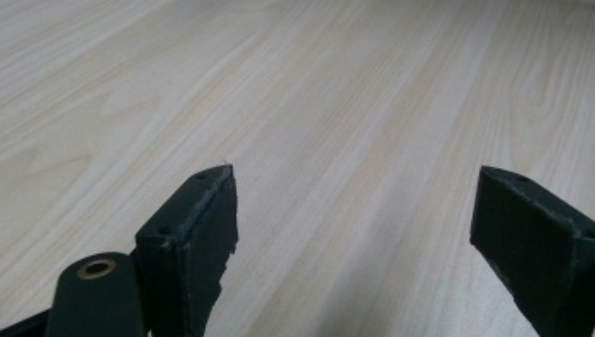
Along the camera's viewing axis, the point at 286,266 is one hundred forty millimetres out.
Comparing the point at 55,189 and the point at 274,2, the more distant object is the point at 274,2.
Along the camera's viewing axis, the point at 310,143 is one hundred seventy-three millimetres out.
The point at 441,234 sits one hundred forty-nine millimetres from the camera.
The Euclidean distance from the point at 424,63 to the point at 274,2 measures one hundred two millimetres.
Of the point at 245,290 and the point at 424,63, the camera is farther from the point at 424,63.
